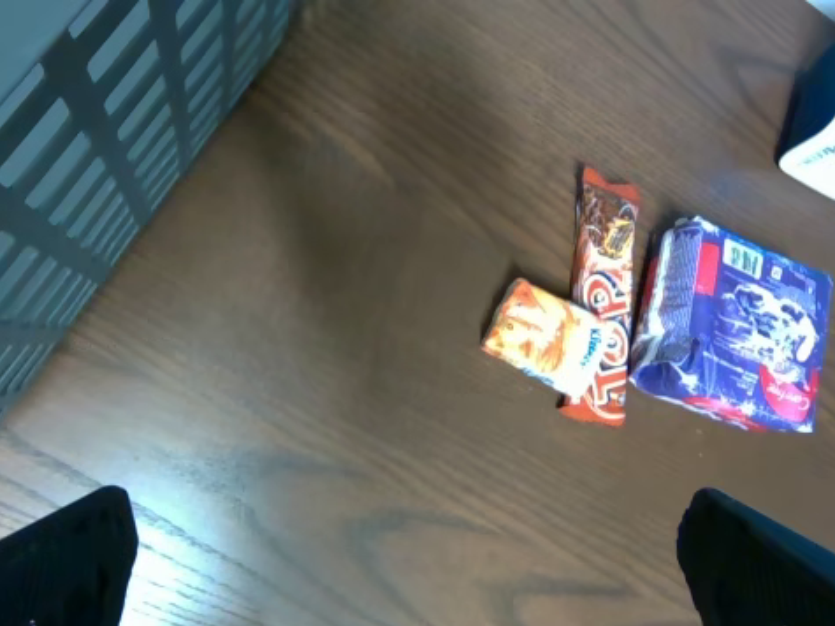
Prompt: Can you work out the 3D position of the packet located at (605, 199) relative to the camera? Please use x right, y down, z forward and give the numbers in m.
Response: (0.144, -0.085, 0.409)

Prompt: Where is the candy bar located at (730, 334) located with respect to the camera? Answer as x, y, z in m, with axes x right, y down, z forward.
Response: (0.216, 0.011, 0.376)

